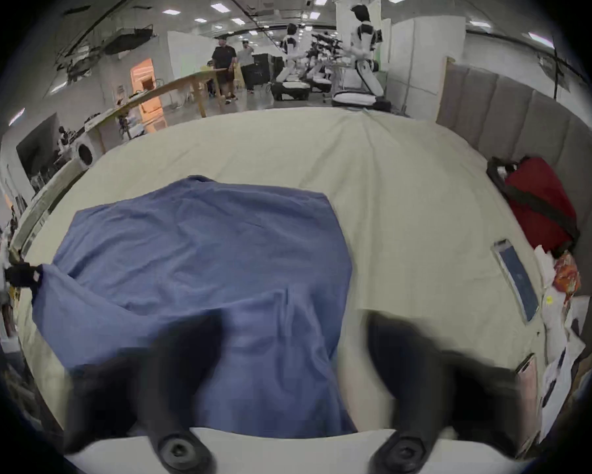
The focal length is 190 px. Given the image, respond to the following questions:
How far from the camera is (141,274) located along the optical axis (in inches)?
6.72

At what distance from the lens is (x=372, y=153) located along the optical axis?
34.5 cm

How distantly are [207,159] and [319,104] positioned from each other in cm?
302.3

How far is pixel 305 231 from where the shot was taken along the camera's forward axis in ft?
0.67

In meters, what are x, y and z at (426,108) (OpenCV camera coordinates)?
(1.764, -1.698, 1.693)

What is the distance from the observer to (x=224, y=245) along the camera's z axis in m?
0.19

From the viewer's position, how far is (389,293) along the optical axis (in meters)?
0.16

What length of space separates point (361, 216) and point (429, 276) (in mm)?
109

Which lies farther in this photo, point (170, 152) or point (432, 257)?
point (170, 152)

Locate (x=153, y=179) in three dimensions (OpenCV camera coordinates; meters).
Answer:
(-0.328, -0.130, 0.332)

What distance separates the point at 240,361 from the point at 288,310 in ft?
0.19

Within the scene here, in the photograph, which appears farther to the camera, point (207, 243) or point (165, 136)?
point (165, 136)

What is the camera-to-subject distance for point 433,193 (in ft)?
0.84

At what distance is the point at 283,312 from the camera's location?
14.7 centimetres

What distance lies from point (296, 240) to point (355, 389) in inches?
5.92

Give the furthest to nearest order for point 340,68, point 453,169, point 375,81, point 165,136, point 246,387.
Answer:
point 340,68 → point 375,81 → point 165,136 → point 453,169 → point 246,387

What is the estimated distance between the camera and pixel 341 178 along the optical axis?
0.28 meters

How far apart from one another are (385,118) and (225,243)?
29.29 inches

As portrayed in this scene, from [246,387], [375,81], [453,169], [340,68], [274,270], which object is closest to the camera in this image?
[246,387]

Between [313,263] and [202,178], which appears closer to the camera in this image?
[313,263]

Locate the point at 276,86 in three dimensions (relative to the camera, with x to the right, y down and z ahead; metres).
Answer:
(-0.330, -2.620, 2.550)

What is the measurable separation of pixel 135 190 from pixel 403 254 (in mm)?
511

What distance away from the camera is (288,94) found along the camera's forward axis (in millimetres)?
2647
